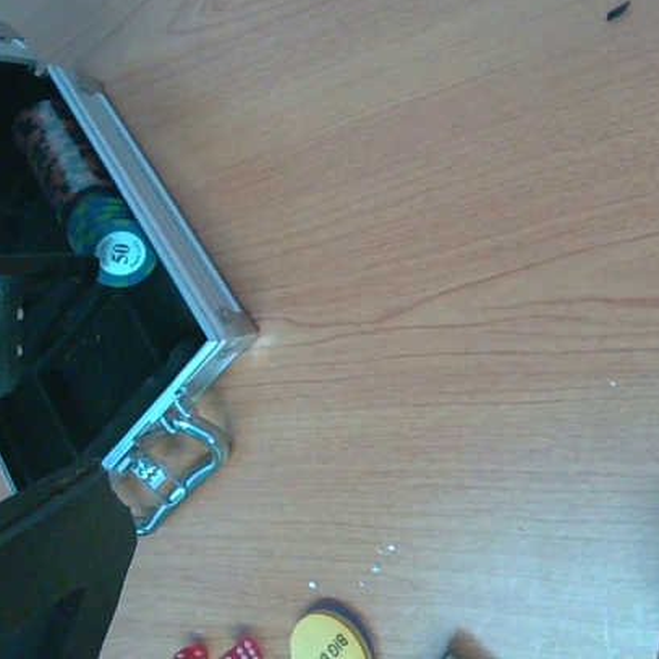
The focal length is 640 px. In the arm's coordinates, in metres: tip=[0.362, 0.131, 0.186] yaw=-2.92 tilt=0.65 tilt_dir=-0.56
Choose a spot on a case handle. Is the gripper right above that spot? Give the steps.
Case handle: pixel (164, 468)
Going straight down, the gripper lands at: (633, 353)
Offset right in the image ~ -0.249 m
Offset up in the image ~ -0.082 m
Image right, in the arm's axes = (cos(yaw), sin(yaw)) = (cos(-2.92), sin(-2.92)) = (-0.976, -0.220)
Image up, in the arm's axes = (-sin(yaw), cos(yaw)) = (0.220, -0.976)
Move = offset right * image right + offset up * image up = -0.249 * (-0.976, -0.220) + (-0.082) * (0.220, -0.976) = (0.225, 0.135) m
Target = tip + move = (0.362, 0.131) + (0.225, 0.135) = (0.587, 0.266) m
Distance to move = sqrt(0.225**2 + 0.135**2) = 0.262 m
Lined up (within 0.02 m)? 0.262 >= 0.02, so no
